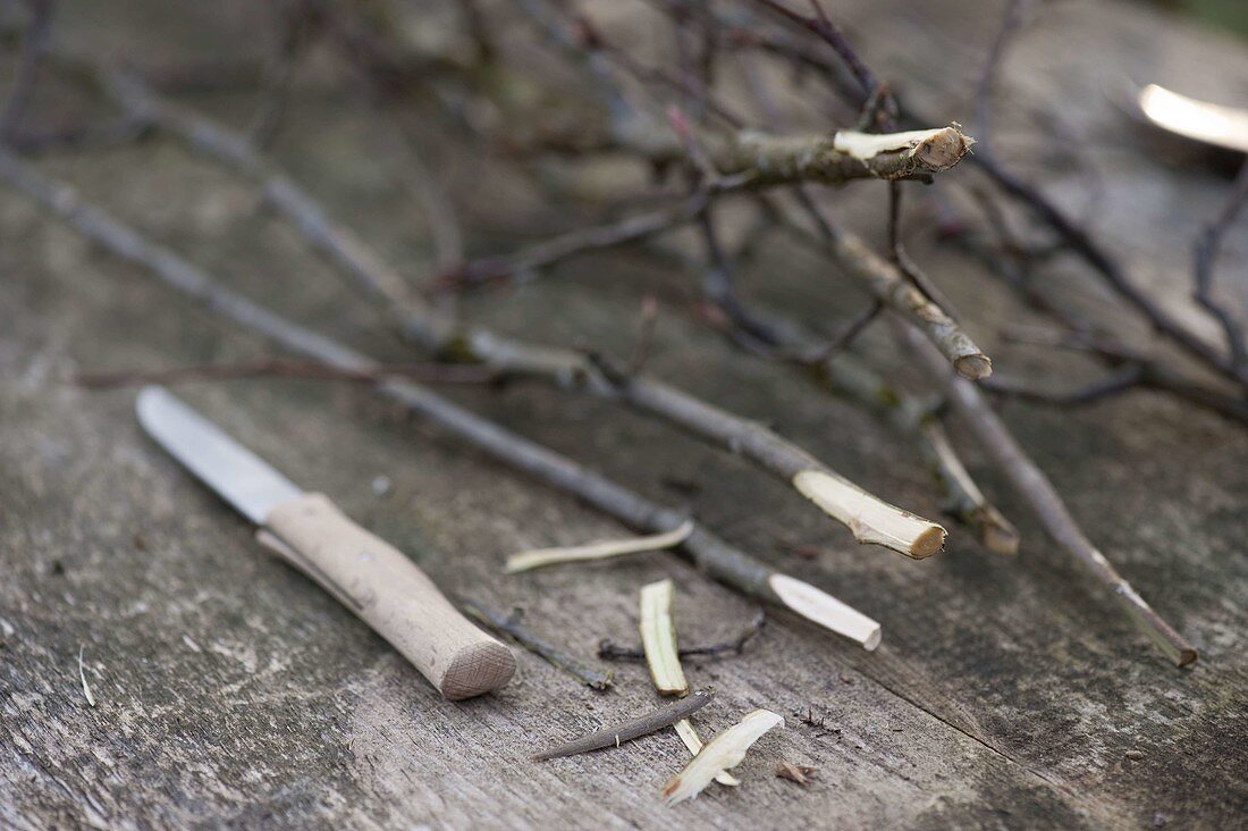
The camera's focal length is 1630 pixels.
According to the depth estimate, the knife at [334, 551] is 47.7cm from the camera.
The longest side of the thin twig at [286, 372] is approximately 14.9cm.
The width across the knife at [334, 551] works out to 2.0cm.
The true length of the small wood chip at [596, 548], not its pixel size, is 6.0cm.
